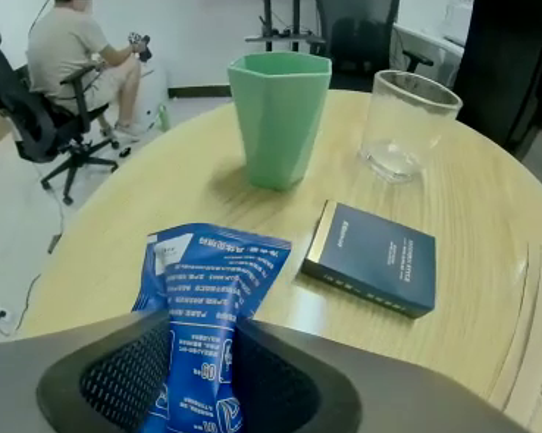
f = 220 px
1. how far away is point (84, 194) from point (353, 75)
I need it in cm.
261.4 centimeters.
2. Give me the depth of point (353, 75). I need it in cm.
178.1 centimeters.
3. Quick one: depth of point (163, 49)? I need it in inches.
93.6 inches.
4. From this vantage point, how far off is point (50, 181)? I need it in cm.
159.5 centimeters.
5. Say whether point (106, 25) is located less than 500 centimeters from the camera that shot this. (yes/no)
Yes.
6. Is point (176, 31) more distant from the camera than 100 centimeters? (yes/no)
Yes.
